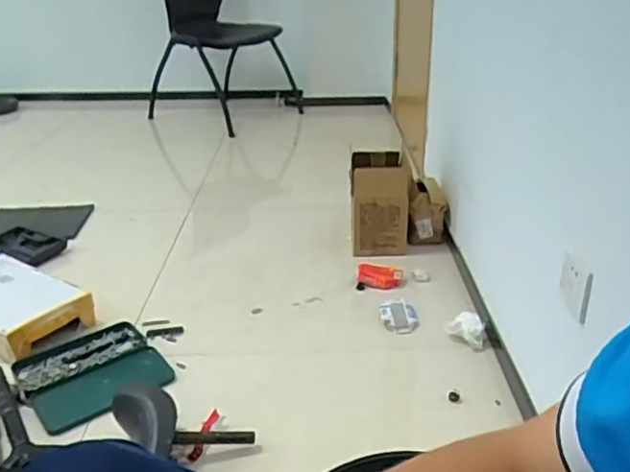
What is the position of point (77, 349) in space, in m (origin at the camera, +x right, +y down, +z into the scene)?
(-0.499, 0.239, 1.340)

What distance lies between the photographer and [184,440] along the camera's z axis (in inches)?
41.83

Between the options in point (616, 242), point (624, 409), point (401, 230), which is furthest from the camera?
point (401, 230)

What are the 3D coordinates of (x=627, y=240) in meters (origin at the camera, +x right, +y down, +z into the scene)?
(0.375, 0.005, 0.729)

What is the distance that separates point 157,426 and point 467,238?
755 mm

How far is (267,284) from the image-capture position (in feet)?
5.10

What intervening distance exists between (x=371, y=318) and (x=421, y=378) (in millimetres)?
256

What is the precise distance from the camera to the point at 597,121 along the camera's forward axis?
560 mm

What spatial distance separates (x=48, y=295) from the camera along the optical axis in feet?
4.89

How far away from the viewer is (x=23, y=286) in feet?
4.86

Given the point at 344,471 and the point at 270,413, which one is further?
the point at 270,413

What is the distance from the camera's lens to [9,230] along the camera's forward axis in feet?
6.21

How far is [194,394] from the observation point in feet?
3.87

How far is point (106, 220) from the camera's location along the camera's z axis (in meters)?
1.92

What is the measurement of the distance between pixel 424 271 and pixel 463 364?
38.0cm

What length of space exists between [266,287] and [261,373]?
31.7 cm

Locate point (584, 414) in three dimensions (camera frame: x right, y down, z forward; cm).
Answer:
(13.1, 8.7, 29.7)

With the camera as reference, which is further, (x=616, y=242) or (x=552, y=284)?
(x=552, y=284)

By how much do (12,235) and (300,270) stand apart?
867 millimetres

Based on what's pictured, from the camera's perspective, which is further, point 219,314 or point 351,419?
point 219,314

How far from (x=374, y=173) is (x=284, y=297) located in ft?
1.24

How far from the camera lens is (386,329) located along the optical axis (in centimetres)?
135.7

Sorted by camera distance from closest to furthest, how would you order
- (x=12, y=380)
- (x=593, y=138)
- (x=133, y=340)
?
(x=593, y=138), (x=12, y=380), (x=133, y=340)
